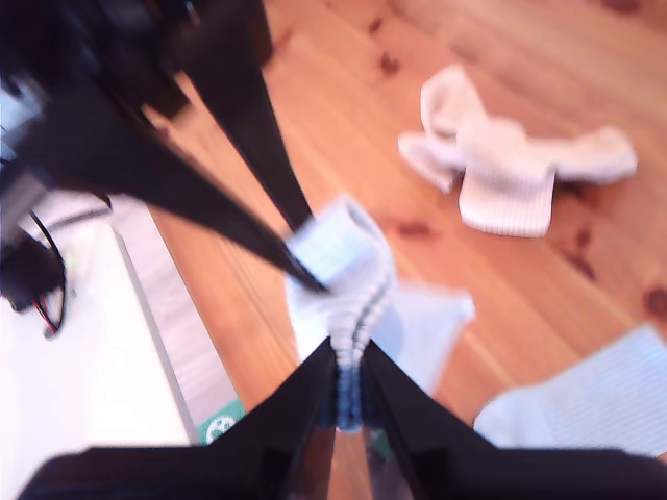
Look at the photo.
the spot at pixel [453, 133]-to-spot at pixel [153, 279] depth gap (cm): 9.0
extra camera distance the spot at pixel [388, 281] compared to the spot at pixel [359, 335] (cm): 3.0
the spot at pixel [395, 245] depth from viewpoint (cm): 41.3
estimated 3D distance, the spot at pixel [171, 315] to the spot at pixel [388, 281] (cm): 34.3
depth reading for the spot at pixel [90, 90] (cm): 12.2
